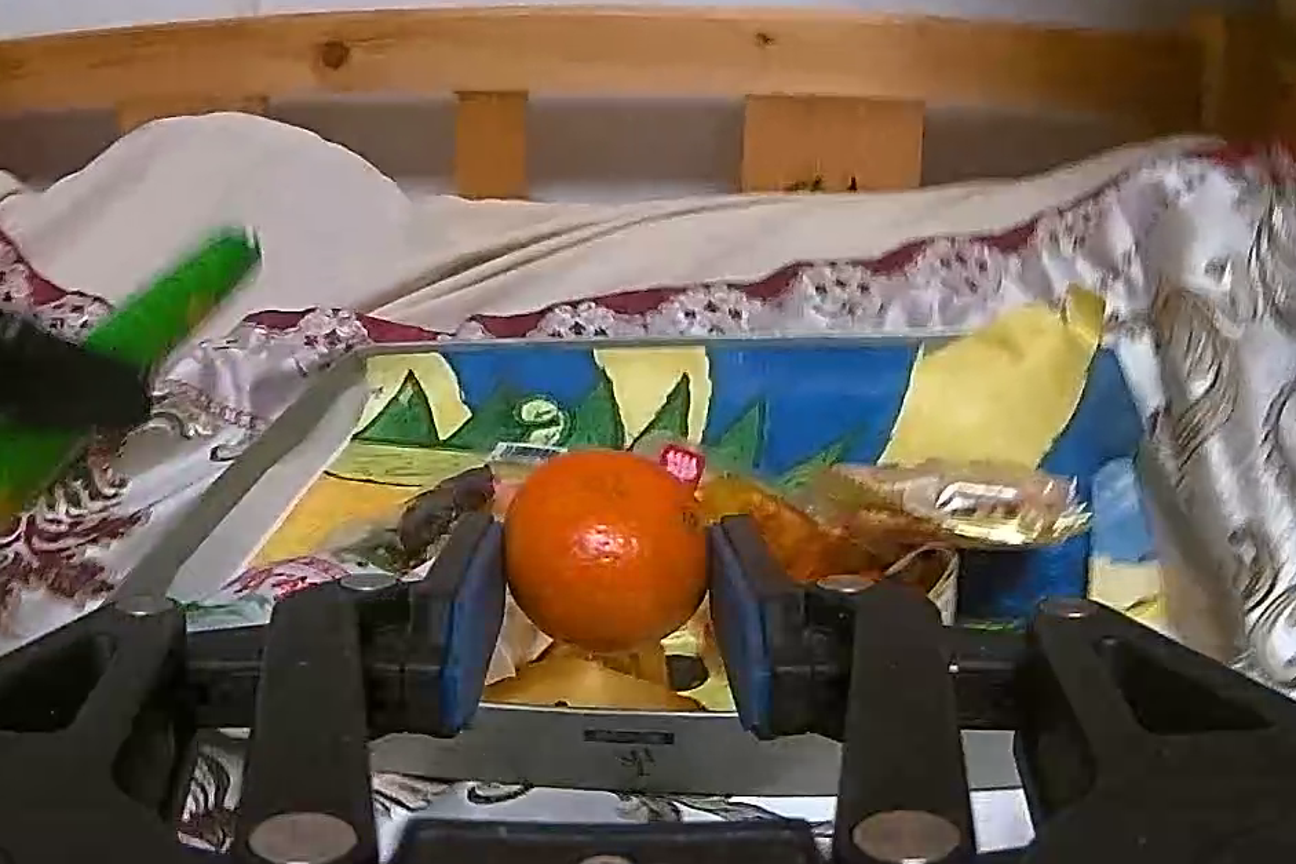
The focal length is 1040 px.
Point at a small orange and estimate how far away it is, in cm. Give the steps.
Pixel: (606, 560)
Edge pixels: (504, 551), (705, 551)
Size in pixels = 705 - 504 = 201 px
Physical size ≈ 2.6 cm
Depth = focal length * physical size / size in pixels = 1040 * 2.6 / 201 = 13.5 cm
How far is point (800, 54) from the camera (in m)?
0.626
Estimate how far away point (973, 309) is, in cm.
48.7
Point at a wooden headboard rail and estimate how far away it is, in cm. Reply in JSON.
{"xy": [836, 93], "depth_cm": 63.1}
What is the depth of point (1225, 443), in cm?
34.2
